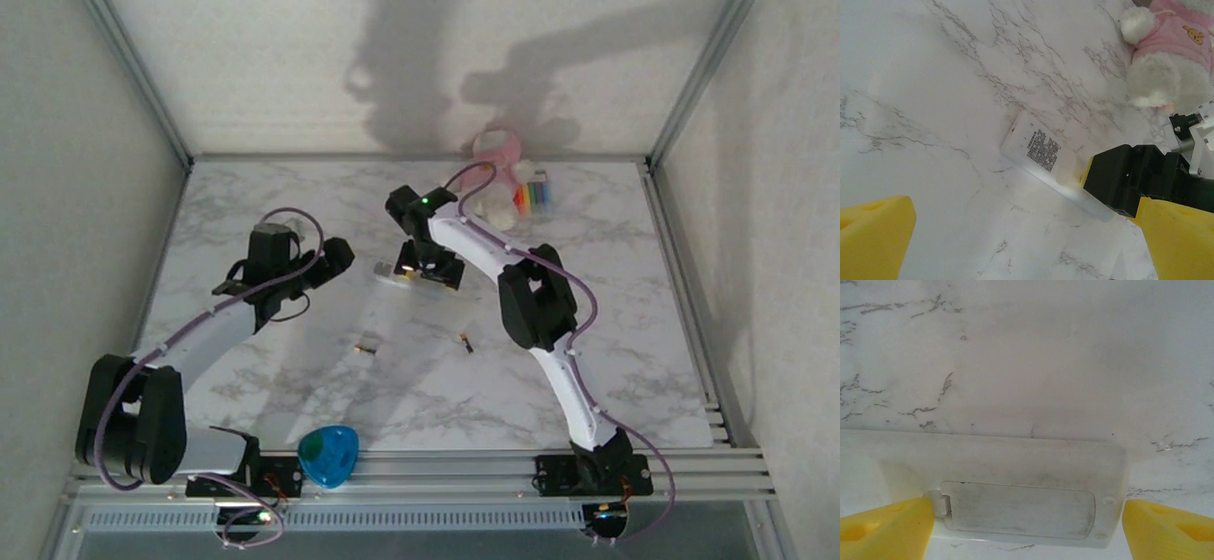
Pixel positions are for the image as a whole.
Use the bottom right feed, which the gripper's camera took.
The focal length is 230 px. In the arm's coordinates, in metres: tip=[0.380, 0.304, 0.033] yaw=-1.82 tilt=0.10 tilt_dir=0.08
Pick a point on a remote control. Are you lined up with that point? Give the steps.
Remote control: at (1015, 473)
Going straight down, the gripper lands at: (1028, 510)
Offset right in the image ≈ -0.006 m
Offset up in the image ≈ 0.018 m
Image right, in the arm's axes = (cos(yaw), sin(yaw)) = (cos(-1.82), sin(-1.82)) = (-0.247, -0.969)
Image up, in the arm's axes = (-sin(yaw), cos(yaw)) = (0.969, -0.247)
Move = offset right · image right + offset up · image up = -0.006 · (-0.247, -0.969) + 0.018 · (0.969, -0.247) = (0.019, 0.001) m
Target = tip + move = (0.380, 0.304) + (0.019, 0.001) = (0.399, 0.305) m
Distance to move = √(0.019² + 0.001²) = 0.019 m
Lined up (within 0.02 m)? 0.019 < 0.02, so yes
